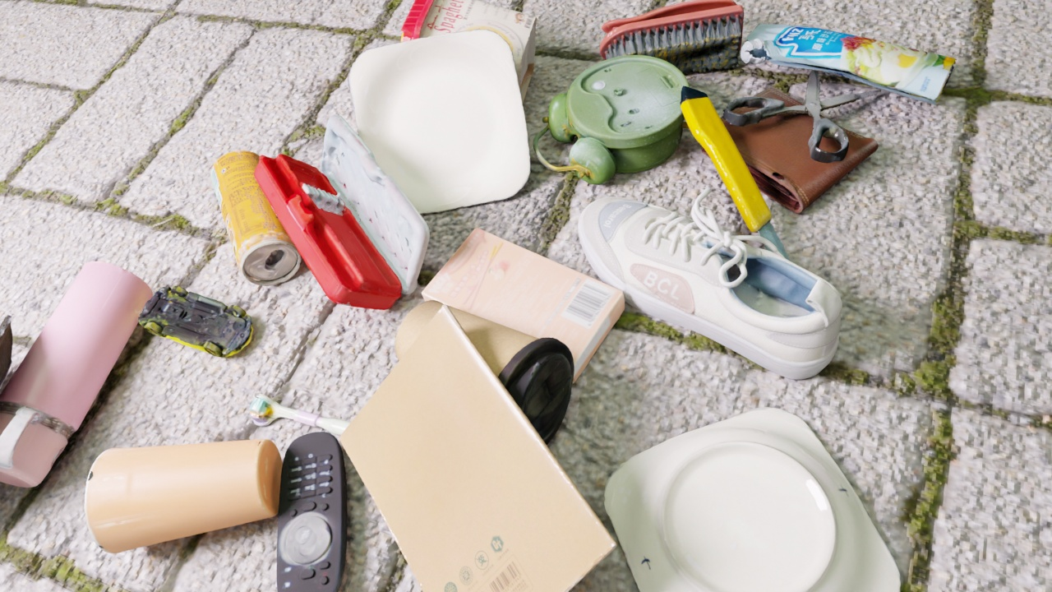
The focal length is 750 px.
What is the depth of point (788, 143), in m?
0.68
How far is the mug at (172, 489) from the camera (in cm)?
57.2
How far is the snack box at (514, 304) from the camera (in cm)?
64.5
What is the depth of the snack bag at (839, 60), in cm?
72.8
